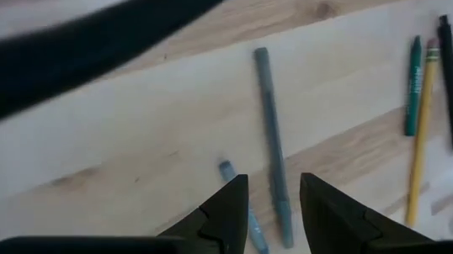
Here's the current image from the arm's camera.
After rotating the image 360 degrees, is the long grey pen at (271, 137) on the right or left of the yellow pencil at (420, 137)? left
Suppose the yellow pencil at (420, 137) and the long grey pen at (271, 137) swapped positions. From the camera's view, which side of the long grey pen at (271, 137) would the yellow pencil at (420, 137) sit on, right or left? left
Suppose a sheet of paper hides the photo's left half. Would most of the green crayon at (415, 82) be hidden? no
